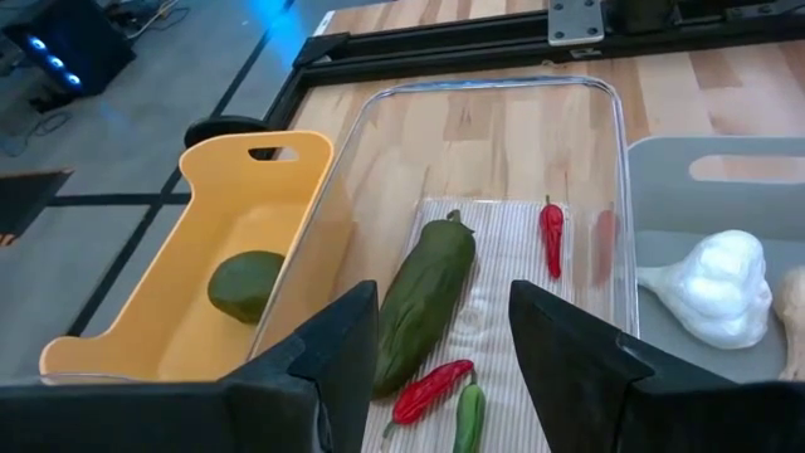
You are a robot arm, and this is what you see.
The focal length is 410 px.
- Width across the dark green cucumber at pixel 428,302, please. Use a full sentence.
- Width-wise, the dark green cucumber at pixel 428,302 comes in at 1.8 inches.
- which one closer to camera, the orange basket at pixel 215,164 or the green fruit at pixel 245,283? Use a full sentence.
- Between the orange basket at pixel 215,164 and the green fruit at pixel 245,283, the one more in the foreground is the green fruit.
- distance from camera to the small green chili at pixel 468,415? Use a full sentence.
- Along the camera's viewing axis, the small green chili at pixel 468,415 is 8.8 inches out.
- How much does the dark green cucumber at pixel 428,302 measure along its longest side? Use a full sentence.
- The physical length of the dark green cucumber at pixel 428,302 comes to roughly 4.9 inches.
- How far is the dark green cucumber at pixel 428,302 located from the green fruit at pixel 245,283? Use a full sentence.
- The real-world distance between the dark green cucumber at pixel 428,302 and the green fruit at pixel 245,283 is approximately 5.1 inches.
